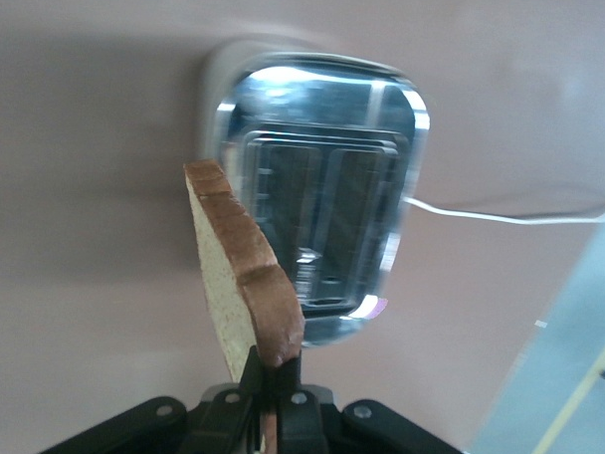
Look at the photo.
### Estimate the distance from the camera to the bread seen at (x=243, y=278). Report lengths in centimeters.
14.9 cm, roughly.

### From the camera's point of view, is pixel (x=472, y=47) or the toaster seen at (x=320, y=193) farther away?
The farther one is pixel (x=472, y=47).

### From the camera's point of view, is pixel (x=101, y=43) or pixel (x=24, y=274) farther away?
pixel (x=24, y=274)

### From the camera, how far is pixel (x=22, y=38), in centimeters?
It's roughly 33.9 cm from the lens.

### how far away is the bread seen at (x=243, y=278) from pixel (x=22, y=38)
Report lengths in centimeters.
It's about 34.9 cm.

